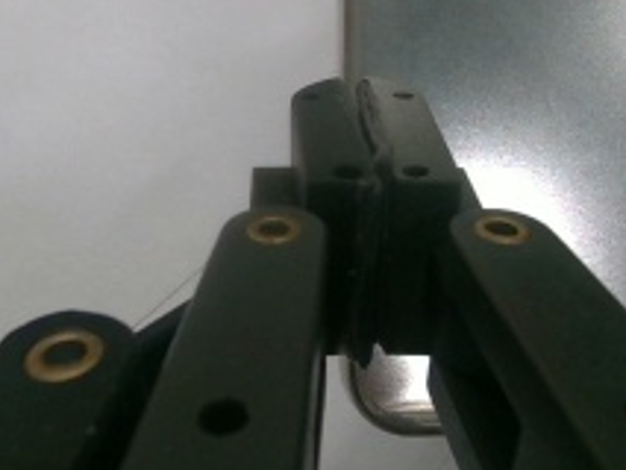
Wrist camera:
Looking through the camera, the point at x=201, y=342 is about 2.5 inches away.
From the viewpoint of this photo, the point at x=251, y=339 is 2.5 inches away.
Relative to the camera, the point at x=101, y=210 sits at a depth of 8.4 inches.
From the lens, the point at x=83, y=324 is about 2.7 inches away.
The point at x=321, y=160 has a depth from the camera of 3.6 inches.
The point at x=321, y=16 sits 11.1 inches from the camera.
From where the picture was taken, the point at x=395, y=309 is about 3.6 inches away.
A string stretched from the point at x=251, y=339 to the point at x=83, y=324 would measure 0.8 inches.
